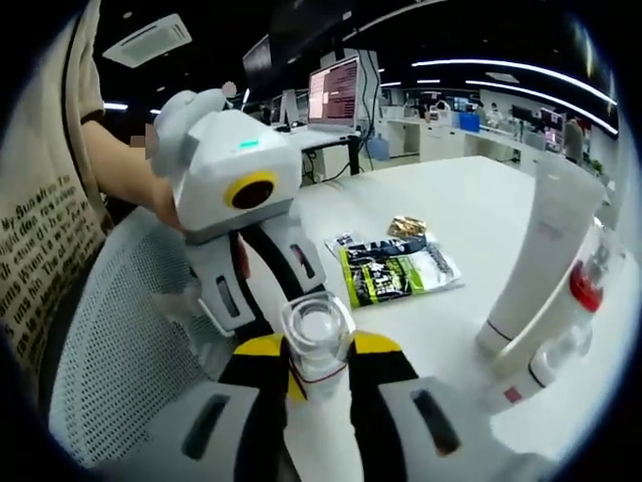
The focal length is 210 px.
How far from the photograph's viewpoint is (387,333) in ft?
0.637

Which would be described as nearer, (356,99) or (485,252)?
(485,252)

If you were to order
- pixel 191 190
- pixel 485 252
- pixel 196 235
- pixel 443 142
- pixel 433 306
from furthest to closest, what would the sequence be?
pixel 443 142 > pixel 485 252 > pixel 433 306 > pixel 196 235 > pixel 191 190

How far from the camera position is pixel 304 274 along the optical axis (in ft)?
0.469

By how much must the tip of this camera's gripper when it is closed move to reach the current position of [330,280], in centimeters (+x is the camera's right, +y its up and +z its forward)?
(0.3, 0.2, 14.4)

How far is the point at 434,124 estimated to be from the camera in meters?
2.216

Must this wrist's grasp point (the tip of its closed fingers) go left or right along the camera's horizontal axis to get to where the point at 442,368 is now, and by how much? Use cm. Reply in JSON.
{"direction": "right", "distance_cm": 10.6}

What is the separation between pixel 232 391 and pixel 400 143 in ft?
12.918

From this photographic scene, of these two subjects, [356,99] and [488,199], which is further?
[356,99]

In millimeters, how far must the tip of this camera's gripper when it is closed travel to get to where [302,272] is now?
43

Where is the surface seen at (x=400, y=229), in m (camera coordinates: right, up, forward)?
(0.140, 0.018, 0.344)

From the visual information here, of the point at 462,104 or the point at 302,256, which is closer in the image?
the point at 302,256

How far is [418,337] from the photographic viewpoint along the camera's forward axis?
7.16 inches

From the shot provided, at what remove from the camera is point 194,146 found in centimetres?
7.7

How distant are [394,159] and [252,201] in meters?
3.729

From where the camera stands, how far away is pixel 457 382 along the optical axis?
0.129m

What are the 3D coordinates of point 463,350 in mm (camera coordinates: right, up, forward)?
(146, -112, 153)

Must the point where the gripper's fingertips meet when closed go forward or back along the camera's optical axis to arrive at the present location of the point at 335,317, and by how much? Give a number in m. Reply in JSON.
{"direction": "back", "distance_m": 0.031}

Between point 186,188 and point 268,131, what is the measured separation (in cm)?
4.8

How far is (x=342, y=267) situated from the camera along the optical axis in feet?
0.944

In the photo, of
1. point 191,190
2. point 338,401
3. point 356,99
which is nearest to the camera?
point 191,190

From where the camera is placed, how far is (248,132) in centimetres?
8.5

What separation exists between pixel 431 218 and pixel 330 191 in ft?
0.874

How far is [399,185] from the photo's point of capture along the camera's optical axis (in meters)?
0.516

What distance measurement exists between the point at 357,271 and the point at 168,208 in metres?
0.230

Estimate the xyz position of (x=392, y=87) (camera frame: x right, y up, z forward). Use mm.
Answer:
(1758, 3638, 3853)

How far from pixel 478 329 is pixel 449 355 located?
0.167 feet
